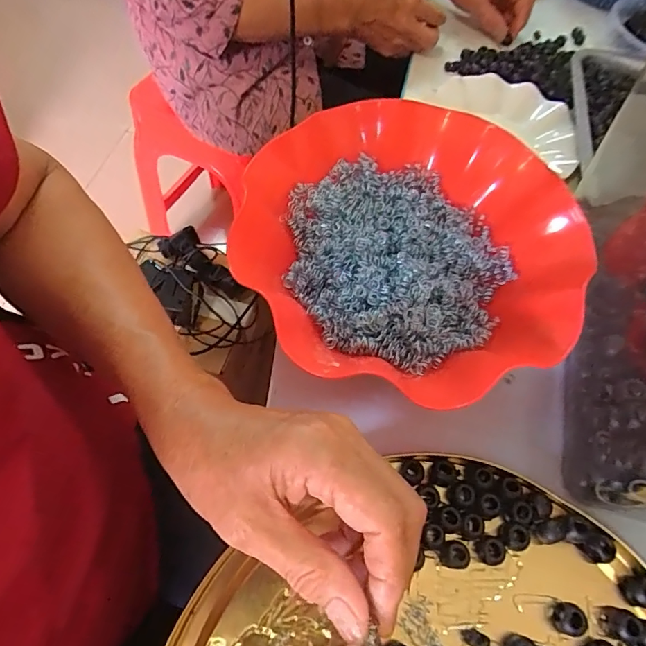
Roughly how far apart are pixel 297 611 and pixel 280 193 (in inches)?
10.27

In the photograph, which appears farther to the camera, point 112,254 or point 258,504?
point 112,254

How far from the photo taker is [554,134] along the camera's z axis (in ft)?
1.73

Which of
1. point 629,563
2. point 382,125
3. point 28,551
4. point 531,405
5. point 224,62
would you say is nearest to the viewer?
point 28,551

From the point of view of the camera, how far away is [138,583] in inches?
13.83

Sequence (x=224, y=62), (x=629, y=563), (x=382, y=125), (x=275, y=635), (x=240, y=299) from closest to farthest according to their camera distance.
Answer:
(x=275, y=635), (x=629, y=563), (x=382, y=125), (x=224, y=62), (x=240, y=299)

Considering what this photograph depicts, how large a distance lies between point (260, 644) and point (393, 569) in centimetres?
11.6

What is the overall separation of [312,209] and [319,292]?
0.217 feet

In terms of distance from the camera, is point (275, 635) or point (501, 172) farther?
point (501, 172)

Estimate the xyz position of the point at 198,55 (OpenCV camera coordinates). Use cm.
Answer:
(-17.1, -36.6, 61.5)

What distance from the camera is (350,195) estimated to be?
1.097 ft

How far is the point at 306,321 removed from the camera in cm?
28.9

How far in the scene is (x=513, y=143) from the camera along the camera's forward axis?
32.8 cm

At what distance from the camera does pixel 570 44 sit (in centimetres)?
65.3

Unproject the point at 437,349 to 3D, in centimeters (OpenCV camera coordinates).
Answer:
(7.5, 1.8, 29.4)

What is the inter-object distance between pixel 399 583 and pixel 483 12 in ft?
2.40

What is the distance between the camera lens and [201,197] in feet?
4.19

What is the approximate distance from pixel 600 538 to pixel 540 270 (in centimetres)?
16.9

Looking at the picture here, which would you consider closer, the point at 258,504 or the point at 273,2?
the point at 258,504

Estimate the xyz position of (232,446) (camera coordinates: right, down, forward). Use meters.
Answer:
(-0.040, 0.055, 0.199)

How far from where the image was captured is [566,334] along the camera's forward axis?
257mm

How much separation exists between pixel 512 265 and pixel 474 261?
27 mm

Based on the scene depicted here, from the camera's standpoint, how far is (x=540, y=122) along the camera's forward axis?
53.9cm
